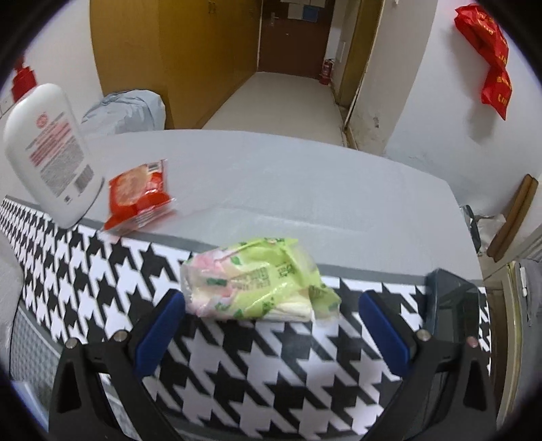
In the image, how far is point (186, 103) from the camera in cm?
116.6

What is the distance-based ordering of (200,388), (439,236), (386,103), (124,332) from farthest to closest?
1. (386,103)
2. (439,236)
3. (200,388)
4. (124,332)

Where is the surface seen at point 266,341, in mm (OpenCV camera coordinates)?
(-3, 67, 113)

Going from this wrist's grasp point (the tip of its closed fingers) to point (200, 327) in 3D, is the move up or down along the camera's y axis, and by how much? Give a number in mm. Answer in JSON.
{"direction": "down", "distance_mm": 23}

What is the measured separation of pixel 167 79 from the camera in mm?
856

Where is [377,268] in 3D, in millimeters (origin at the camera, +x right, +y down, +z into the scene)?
(83, 29, 145)

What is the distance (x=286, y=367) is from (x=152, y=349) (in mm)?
77

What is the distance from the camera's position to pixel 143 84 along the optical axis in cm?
84.1

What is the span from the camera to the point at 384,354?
70mm

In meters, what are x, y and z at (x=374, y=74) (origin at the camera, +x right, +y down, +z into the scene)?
(0.715, -1.083, 1.004)

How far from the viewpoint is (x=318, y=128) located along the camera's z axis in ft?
5.521

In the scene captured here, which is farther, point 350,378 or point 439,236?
point 439,236

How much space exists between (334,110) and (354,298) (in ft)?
7.861

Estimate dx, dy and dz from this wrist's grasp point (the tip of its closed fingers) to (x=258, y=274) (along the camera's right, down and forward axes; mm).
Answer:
(-8, -13, -21)

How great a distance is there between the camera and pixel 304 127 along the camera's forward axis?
1664mm

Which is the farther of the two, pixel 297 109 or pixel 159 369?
pixel 297 109

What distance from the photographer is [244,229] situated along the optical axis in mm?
155

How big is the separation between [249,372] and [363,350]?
75mm

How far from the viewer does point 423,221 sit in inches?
6.95

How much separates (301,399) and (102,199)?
0.245 metres

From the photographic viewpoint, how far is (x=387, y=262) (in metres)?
0.148

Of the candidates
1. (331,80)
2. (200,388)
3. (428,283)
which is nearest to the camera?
(200,388)

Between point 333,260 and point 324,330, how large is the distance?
5.1 centimetres

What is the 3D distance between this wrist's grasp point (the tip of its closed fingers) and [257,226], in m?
0.050

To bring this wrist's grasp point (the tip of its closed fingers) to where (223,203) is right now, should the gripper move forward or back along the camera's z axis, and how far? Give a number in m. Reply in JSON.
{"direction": "forward", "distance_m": 0.038}

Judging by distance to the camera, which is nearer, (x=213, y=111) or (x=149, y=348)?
(x=149, y=348)
